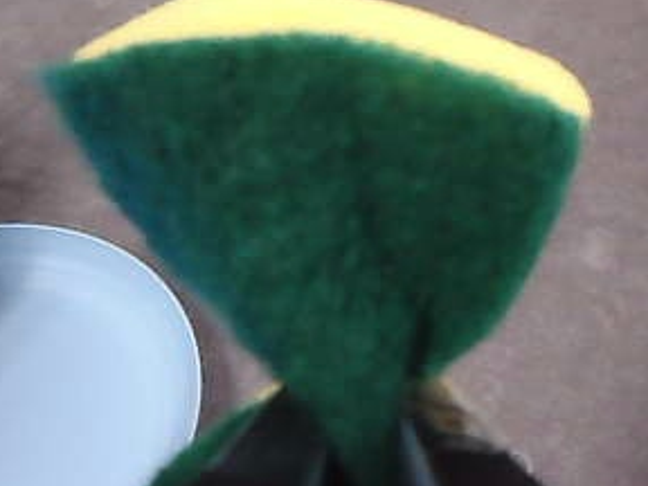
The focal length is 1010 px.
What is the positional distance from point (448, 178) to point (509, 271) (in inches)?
0.54

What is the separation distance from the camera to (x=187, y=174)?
105 millimetres

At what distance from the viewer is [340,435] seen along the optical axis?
108mm

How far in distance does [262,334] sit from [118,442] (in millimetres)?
361

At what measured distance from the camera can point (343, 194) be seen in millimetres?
106

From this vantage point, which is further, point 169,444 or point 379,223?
point 169,444

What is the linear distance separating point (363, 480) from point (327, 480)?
10 millimetres

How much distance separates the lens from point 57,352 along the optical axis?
48.1cm

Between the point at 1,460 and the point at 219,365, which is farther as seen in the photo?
the point at 219,365

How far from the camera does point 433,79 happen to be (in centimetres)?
10.4

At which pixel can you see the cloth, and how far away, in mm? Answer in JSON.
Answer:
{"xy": [334, 196], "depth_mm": 106}

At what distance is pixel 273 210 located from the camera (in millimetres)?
106

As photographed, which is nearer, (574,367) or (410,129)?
(410,129)

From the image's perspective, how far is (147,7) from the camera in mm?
653

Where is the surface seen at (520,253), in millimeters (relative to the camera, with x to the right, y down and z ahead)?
(22, 1, 113)

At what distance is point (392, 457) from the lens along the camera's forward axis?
0.11 metres

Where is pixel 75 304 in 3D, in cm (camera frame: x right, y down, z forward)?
(-12.0, 2.9, 49.7)

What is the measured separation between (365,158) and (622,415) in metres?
0.40
